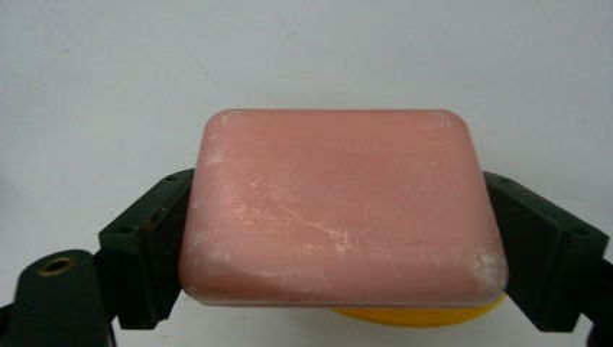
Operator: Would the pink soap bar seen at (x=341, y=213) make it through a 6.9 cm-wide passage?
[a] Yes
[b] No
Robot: [a]
